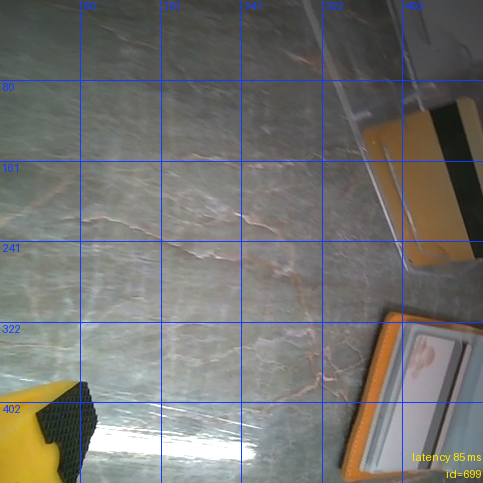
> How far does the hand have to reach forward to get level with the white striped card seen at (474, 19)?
around 13 centimetres
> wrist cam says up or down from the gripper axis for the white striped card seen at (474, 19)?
up
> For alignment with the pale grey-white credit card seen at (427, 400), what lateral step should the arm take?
9 centimetres right
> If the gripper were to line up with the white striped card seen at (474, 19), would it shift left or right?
right
